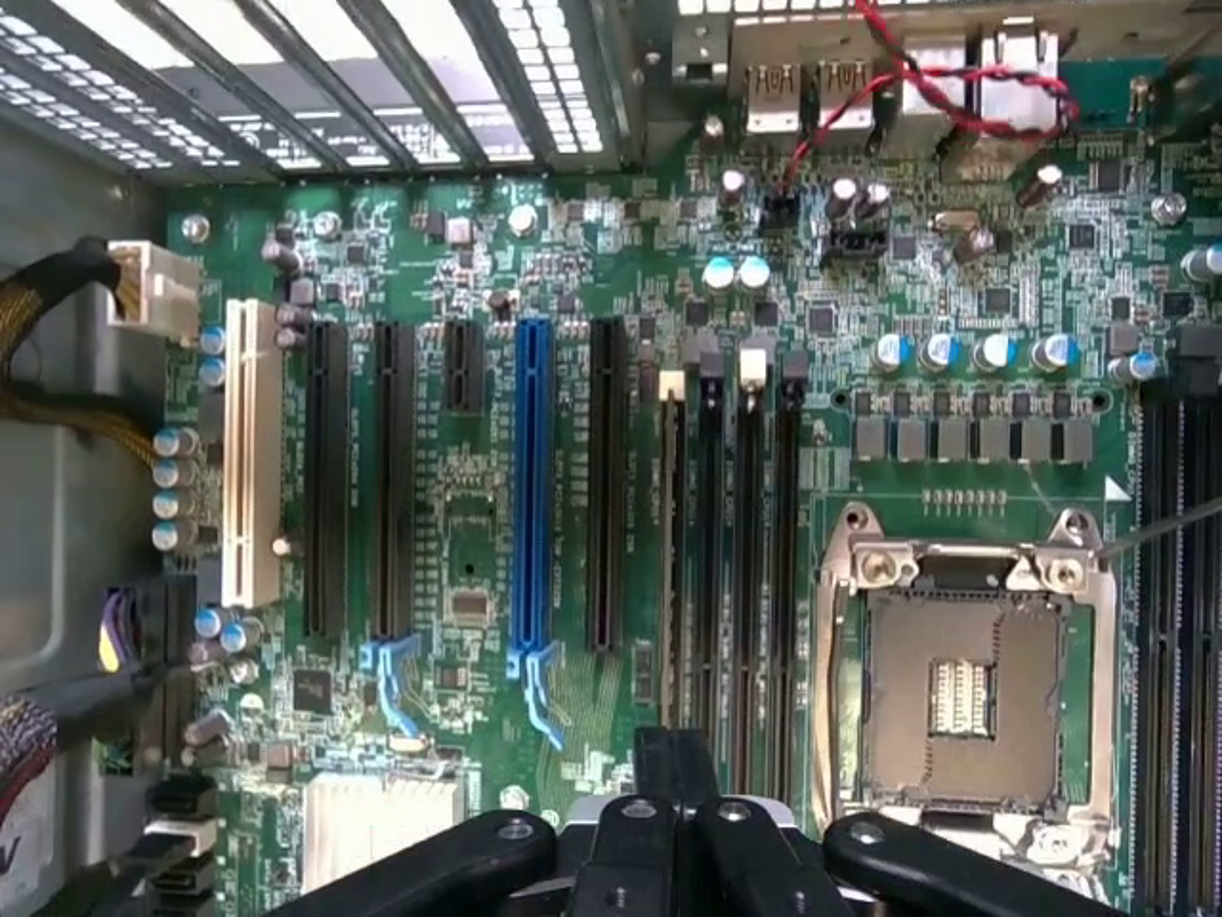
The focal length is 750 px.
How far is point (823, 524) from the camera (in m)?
0.20
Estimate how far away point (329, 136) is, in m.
0.20
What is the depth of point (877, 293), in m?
0.20
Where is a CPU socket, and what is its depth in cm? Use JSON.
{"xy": [965, 698], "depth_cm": 20.0}
